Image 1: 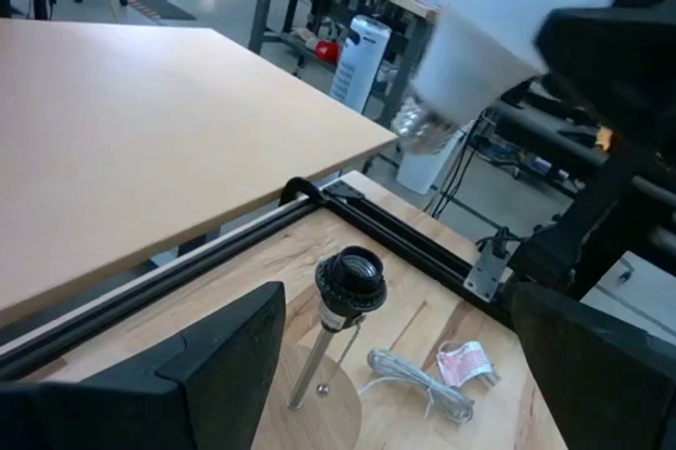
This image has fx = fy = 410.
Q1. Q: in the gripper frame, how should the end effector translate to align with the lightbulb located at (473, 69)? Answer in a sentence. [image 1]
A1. Move 30 mm right and 60 mm up.

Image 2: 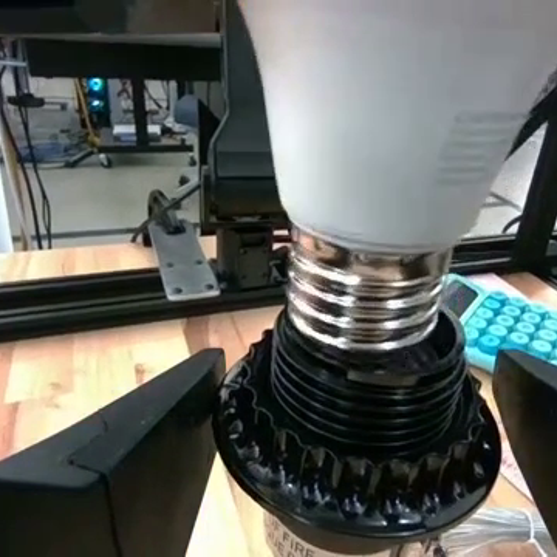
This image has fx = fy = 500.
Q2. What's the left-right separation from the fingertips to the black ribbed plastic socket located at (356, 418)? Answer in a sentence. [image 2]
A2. That's 4 mm left.

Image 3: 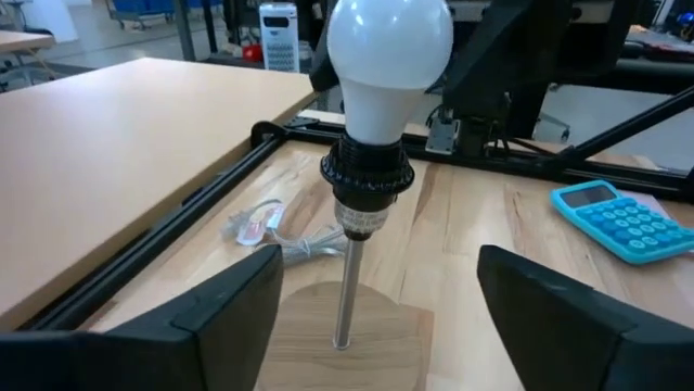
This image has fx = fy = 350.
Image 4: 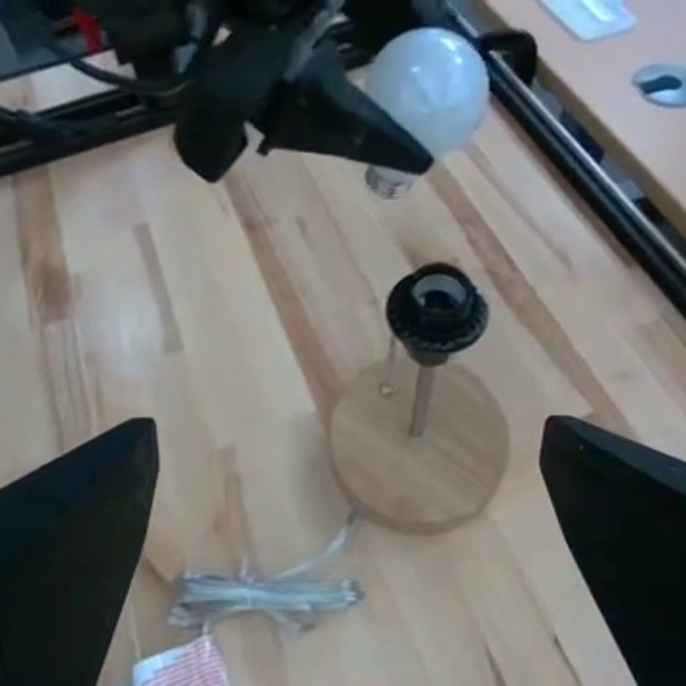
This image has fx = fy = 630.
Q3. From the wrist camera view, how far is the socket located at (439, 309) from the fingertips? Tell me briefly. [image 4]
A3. Roughly 229 mm.

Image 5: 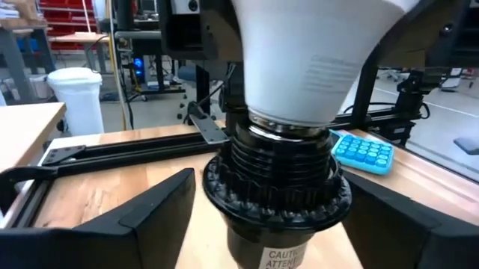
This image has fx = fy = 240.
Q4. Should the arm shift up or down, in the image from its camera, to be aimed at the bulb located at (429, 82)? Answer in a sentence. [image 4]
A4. Move up in the image.

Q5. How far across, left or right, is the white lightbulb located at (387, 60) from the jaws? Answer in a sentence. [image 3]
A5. It's 4 mm right.

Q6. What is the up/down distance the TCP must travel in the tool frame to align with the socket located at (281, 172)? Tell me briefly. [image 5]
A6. Approximately 22 mm up.

